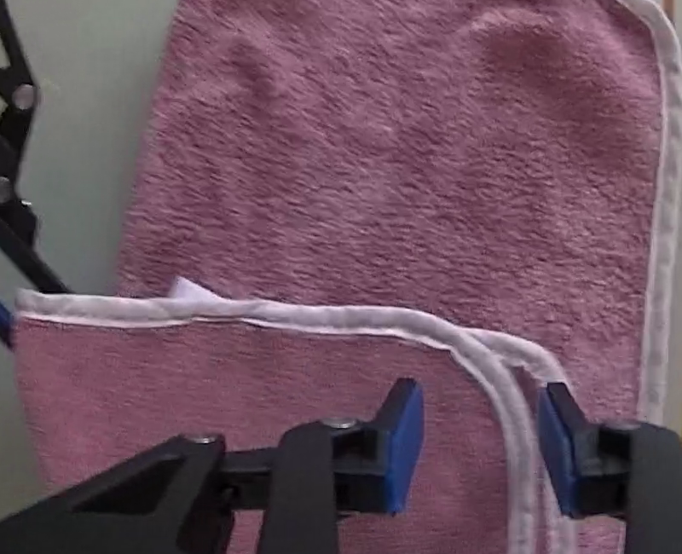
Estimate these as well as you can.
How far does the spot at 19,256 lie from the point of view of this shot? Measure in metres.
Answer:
Somewhere near 0.225 m.
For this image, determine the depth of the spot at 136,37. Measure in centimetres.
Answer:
29.8 cm.
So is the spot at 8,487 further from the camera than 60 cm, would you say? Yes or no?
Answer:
No.
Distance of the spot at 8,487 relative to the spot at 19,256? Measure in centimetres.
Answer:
It comes to 13.4 cm.
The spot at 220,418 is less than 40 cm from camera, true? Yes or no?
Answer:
Yes.
